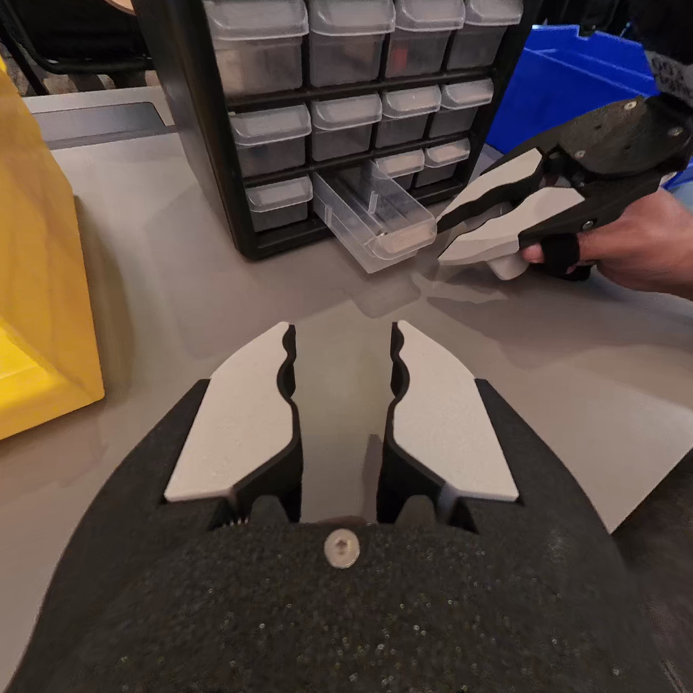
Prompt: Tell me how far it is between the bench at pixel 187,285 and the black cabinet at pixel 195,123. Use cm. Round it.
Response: 11cm

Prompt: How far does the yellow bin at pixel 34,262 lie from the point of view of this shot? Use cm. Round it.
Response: 15cm

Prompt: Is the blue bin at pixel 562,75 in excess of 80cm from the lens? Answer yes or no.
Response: no

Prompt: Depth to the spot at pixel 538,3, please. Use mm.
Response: 216mm

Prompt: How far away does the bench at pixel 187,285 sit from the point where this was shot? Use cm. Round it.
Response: 24cm

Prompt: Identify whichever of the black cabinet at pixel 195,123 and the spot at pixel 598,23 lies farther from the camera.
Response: the spot at pixel 598,23

